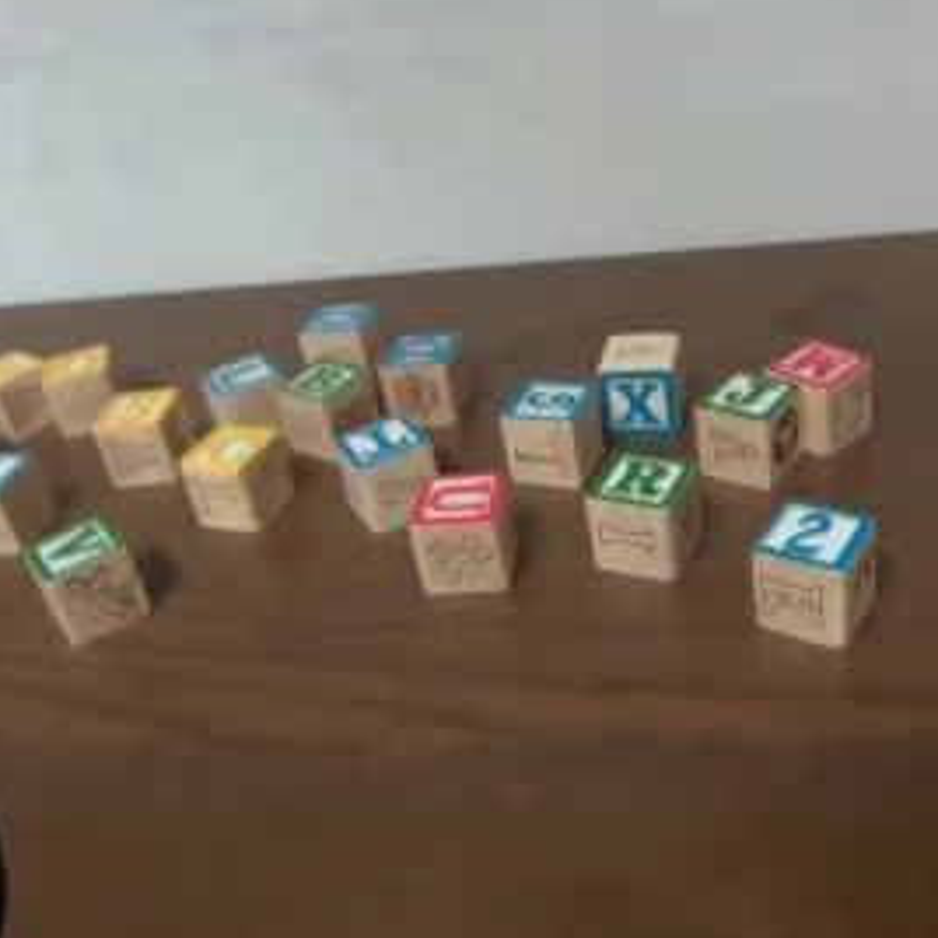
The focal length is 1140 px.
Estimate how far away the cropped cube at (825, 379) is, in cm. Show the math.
True size ≈ 4.0 cm
Endpoints: (808, 344), (855, 438)
Size in the image = √((855 - 808)² + (438 - 344)²) = 105 px
Depth = focal length · true size / size in the image = 1140 · 4.0 / 105 = 43.4 cm
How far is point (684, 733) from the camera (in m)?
0.33
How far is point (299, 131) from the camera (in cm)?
61.4
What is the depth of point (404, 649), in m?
0.37
